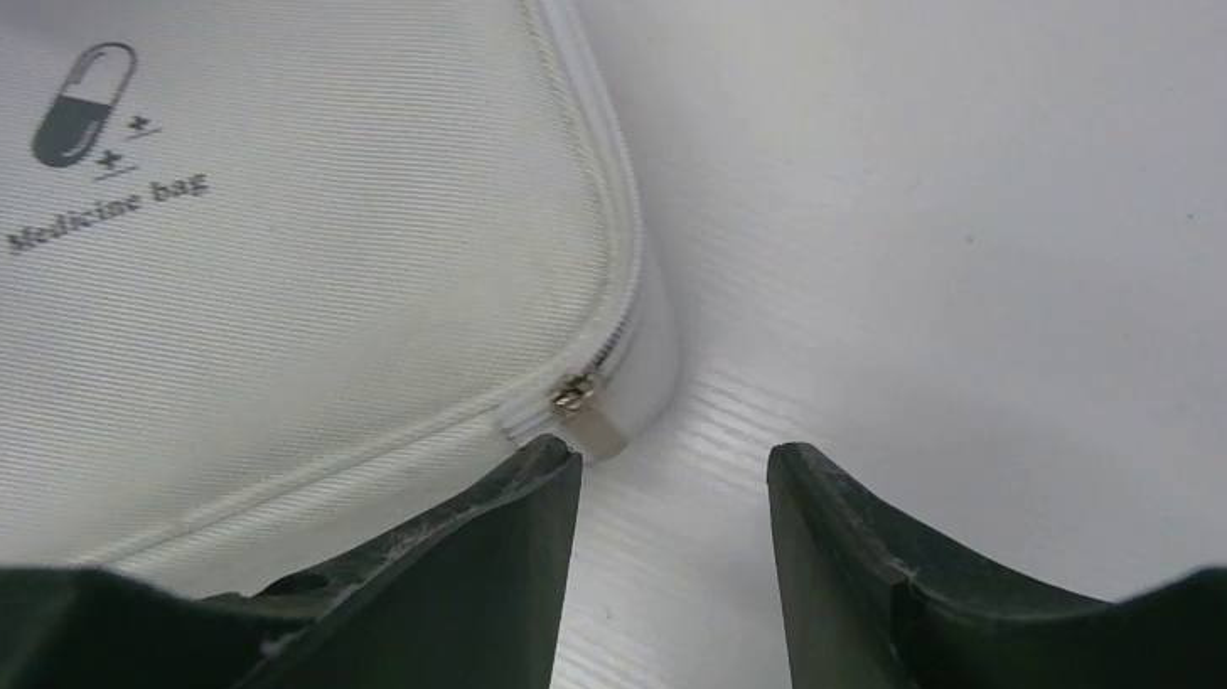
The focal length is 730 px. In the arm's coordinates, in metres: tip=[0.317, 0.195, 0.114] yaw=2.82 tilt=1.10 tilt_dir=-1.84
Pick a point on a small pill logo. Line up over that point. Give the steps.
Small pill logo: pixel (90, 95)
Spot straight below the gripper: (702, 490)
Offset right in the image ≈ -0.161 m
Offset up in the image ≈ 0.099 m
Image right, in the arm's axes = (cos(yaw), sin(yaw)) = (cos(2.82), sin(2.82)) = (-0.949, 0.316)
Image up, in the arm's axes = (-sin(yaw), cos(yaw)) = (-0.316, -0.949)
Move = offset right * image right + offset up * image up = -0.161 * (-0.949, 0.316) + 0.099 * (-0.316, -0.949) = (0.122, -0.145) m
Target = tip + move = (0.317, 0.195) + (0.122, -0.145) = (0.439, 0.050) m
Distance to move = sqrt(0.122^2 + (-0.145)^2) = 0.189 m
Already lined up (within 0.02 m)? 0.189 >= 0.02, so no
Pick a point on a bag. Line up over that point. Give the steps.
Bag: pixel (317, 285)
Spot straight below the gripper: (702, 490)
Offset right in the image ≈ -0.086 m
Offset up in the image ≈ 0.043 m
Image right, in the arm's axes = (cos(yaw), sin(yaw)) = (cos(2.82), sin(2.82)) = (-0.949, 0.316)
Image up, in the arm's axes = (-sin(yaw), cos(yaw)) = (-0.316, -0.949)
Move = offset right * image right + offset up * image up = -0.086 * (-0.949, 0.316) + 0.043 * (-0.316, -0.949) = (0.068, -0.068) m
Target = tip + move = (0.317, 0.195) + (0.068, -0.068) = (0.385, 0.127) m
Distance to move = sqrt(0.068^2 + (-0.068)^2) = 0.096 m
Already lined up (within 0.02 m)? 0.096 >= 0.02, so no
